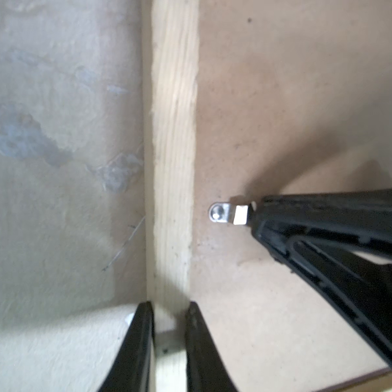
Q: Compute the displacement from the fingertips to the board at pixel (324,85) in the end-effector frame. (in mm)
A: Move the gripper 69 mm right, 83 mm up and 40 mm forward.
